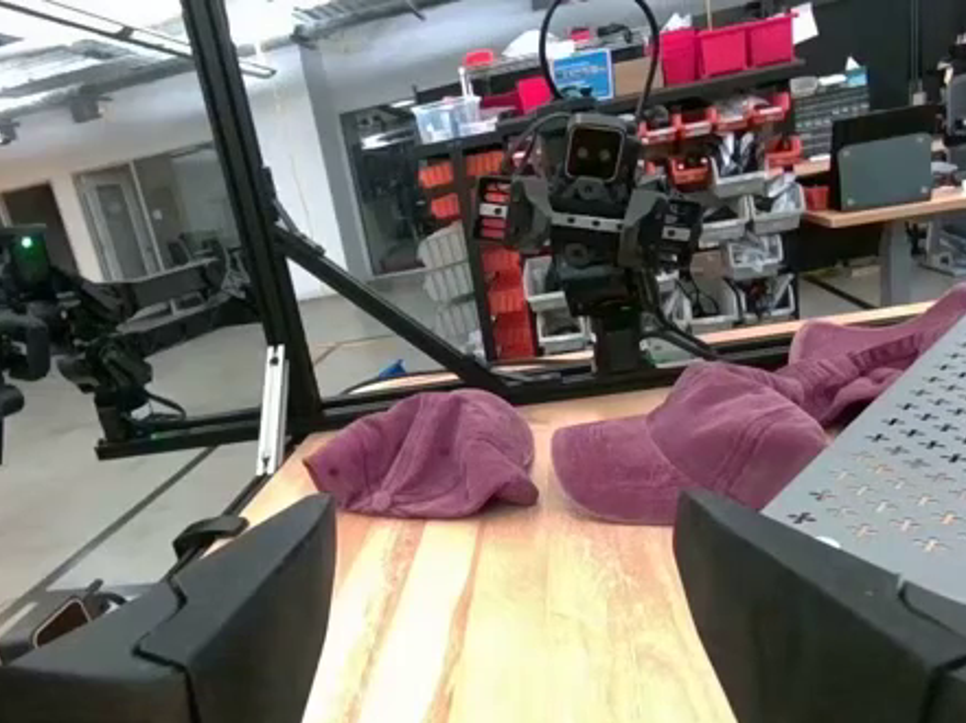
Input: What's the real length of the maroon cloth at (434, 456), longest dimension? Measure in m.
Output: 0.192 m.
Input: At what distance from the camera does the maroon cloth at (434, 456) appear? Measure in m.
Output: 0.600 m.
